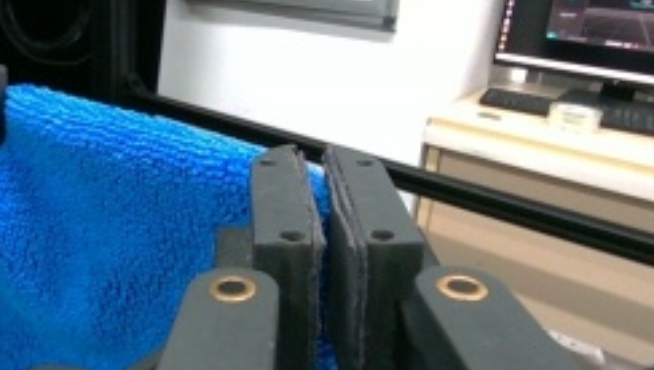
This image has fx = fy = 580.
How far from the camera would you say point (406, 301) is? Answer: ~8.1 centimeters.
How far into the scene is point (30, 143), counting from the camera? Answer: ~16.5 centimeters.
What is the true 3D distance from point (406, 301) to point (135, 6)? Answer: ~139.8 centimeters.
